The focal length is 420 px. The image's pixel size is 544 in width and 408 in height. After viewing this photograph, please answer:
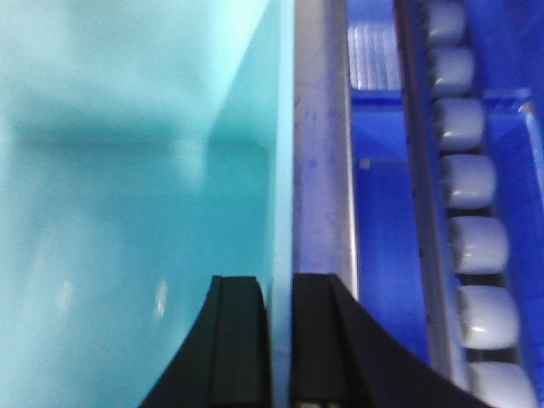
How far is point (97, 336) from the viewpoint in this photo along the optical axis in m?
0.194

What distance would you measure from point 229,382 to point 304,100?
0.569 feet

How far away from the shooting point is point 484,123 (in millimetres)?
252

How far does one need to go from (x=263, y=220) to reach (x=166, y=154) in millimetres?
64

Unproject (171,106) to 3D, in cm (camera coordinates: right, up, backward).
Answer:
(-4.8, 4.0, -20.3)

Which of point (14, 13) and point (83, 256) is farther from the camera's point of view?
point (83, 256)

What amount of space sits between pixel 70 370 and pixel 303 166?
14.3cm

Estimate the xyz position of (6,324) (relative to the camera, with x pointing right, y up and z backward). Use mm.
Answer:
(-125, -63, -199)

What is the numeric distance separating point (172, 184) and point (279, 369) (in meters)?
0.143

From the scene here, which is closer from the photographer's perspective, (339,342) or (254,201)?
(339,342)

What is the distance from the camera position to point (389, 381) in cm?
7.0

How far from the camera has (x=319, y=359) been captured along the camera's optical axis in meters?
0.081

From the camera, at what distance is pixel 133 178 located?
21.9cm

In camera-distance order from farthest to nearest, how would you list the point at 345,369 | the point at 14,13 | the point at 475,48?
the point at 475,48 → the point at 14,13 → the point at 345,369

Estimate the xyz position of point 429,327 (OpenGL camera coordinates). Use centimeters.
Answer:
(8.9, -7.8, -23.9)

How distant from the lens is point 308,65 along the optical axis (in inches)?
9.08

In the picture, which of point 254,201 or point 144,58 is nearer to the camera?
point 144,58

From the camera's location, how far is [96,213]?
0.213m

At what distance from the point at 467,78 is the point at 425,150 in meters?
0.055

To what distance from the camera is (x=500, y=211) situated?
23.6 centimetres

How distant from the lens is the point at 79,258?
0.677 feet

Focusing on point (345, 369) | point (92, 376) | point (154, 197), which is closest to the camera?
point (345, 369)

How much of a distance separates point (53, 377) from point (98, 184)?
0.302ft
